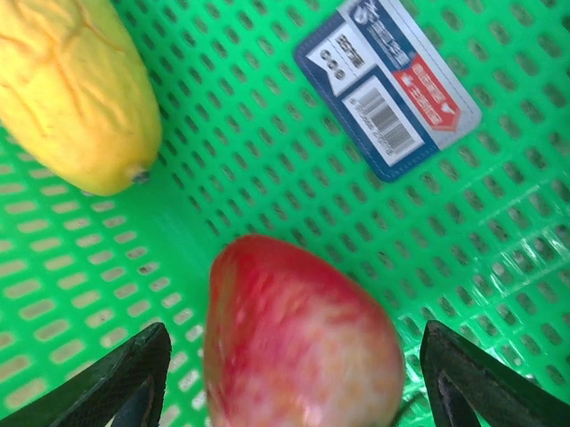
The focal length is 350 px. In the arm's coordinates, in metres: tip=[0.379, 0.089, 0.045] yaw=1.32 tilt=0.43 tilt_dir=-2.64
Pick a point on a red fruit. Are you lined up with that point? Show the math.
Red fruit: at (298, 338)
Where the gripper would land: (295, 341)
Offset right in the picture ≈ 0.001 m
Offset up in the picture ≈ 0.001 m
Picture right, in the arm's axes = (cos(yaw), sin(yaw)) = (cos(1.32), sin(1.32)) = (0.248, 0.969)
Picture up, in the arm's axes = (-sin(yaw), cos(yaw)) = (-0.969, 0.248)
Move = offset right × picture right + offset up × picture up = 0.001 × (0.248, 0.969) + 0.001 × (-0.969, 0.248) = (-0.001, 0.001) m
Target = tip + move = (0.379, 0.089) + (-0.001, 0.001) = (0.378, 0.090) m
Length of the move = √((-0.001)² + 0.001²) = 0.001 m
Lined up (within 0.02 m)? 0.001 < 0.02, so yes
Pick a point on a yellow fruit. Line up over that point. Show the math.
Yellow fruit: at (76, 89)
Where the gripper would land: (295, 341)
Offset right in the picture ≈ -0.061 m
Offset up in the picture ≈ 0.070 m
Picture right, in the arm's axes = (cos(yaw), sin(yaw)) = (cos(1.32), sin(1.32)) = (0.248, 0.969)
Picture up, in the arm's axes = (-sin(yaw), cos(yaw)) = (-0.969, 0.248)
Move = offset right × picture right + offset up × picture up = -0.061 × (0.248, 0.969) + 0.070 × (-0.969, 0.248) = (-0.083, -0.042) m
Target = tip + move = (0.379, 0.089) + (-0.083, -0.042) = (0.296, 0.047) m
Length of the move = √((-0.083)² + (-0.042)²) = 0.093 m
Lined up already (within 0.02 m)? 0.093 ≥ 0.02, so no
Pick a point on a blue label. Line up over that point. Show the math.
Blue label: at (387, 84)
Where the gripper would land: (295, 341)
Offset right in the picture ≈ 0.021 m
Offset up in the picture ≈ 0.072 m
Picture right, in the arm's axes = (cos(yaw), sin(yaw)) = (cos(1.32), sin(1.32)) = (0.248, 0.969)
Picture up, in the arm's axes = (-sin(yaw), cos(yaw)) = (-0.969, 0.248)
Move = offset right × picture right + offset up × picture up = 0.021 × (0.248, 0.969) + 0.072 × (-0.969, 0.248) = (-0.065, 0.038) m
Target = tip + move = (0.379, 0.089) + (-0.065, 0.038) = (0.314, 0.127) m
Length of the move = √((-0.065)² + 0.038²) = 0.075 m
Lined up already (within 0.02 m)? 0.075 ≥ 0.02, so no
